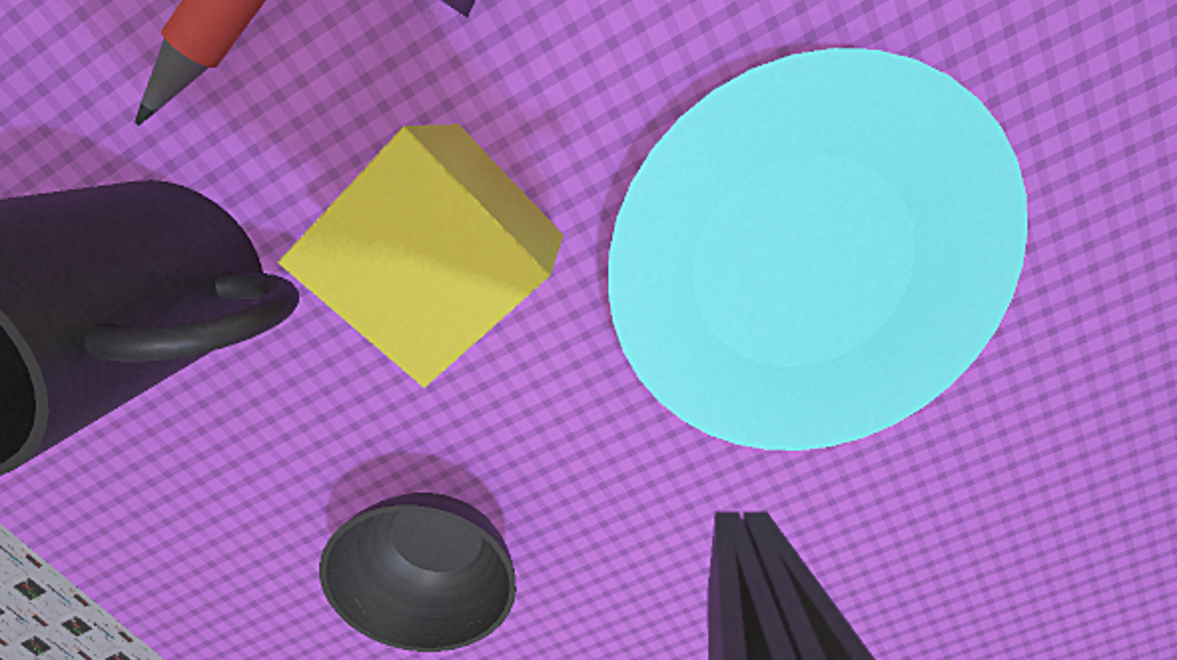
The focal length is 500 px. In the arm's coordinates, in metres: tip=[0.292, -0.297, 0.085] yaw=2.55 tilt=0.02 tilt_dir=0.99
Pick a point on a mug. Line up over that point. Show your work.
Mug: at (88, 290)
Going straight down, the gripper lands at: (654, 289)
Error right in the image ≈ -0.164 m
Error up in the image ≈ 0.019 m
Image right, in the arm's axes = (cos(yaw), sin(yaw)) = (cos(2.55), sin(2.55)) = (-0.830, 0.558)
Image up, in the arm's axes = (-sin(yaw), cos(yaw)) = (-0.558, -0.830)
Move = error right × image right + error up × image up = -0.164 × (-0.830, 0.558) + 0.019 × (-0.558, -0.830) = (0.126, -0.107) m
Target = tip + move = (0.292, -0.297) + (0.126, -0.107) = (0.418, -0.404) m
Length of the move = √(0.126² + (-0.107)²) = 0.165 m
Lined up before moving (within 0.02 m)? 0.165 ≥ 0.02, so no
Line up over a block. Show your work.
Block: at (425, 248)
Going straight down, the gripper lands at: (654, 289)
Error right in the image ≈ -0.073 m
Error up in the image ≈ 0.028 m
Image right, in the arm's axes = (cos(yaw), sin(yaw)) = (cos(2.55), sin(2.55)) = (-0.830, 0.558)
Image up, in the arm's axes = (-sin(yaw), cos(yaw)) = (-0.558, -0.830)
Move = error right × image right + error up × image up = -0.073 × (-0.830, 0.558) + 0.028 × (-0.558, -0.830) = (0.045, -0.064) m
Target = tip + move = (0.292, -0.297) + (0.045, -0.064) = (0.337, -0.361) m
Length of the move = √(0.045² + (-0.064)²) = 0.078 m
Lined up before moving (within 0.02 m)? 0.078 ≥ 0.02, so no
